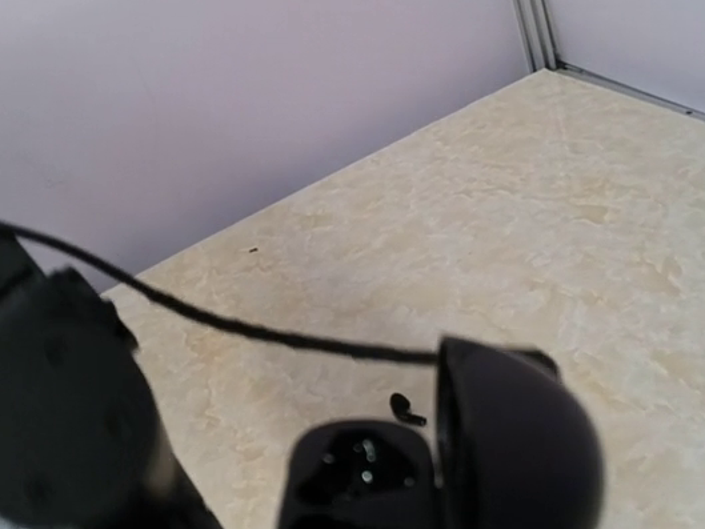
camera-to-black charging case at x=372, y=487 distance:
0.093 meters
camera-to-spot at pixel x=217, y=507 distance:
0.482 meters
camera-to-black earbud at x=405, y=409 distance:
0.496 meters
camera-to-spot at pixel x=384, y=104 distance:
0.913 meters
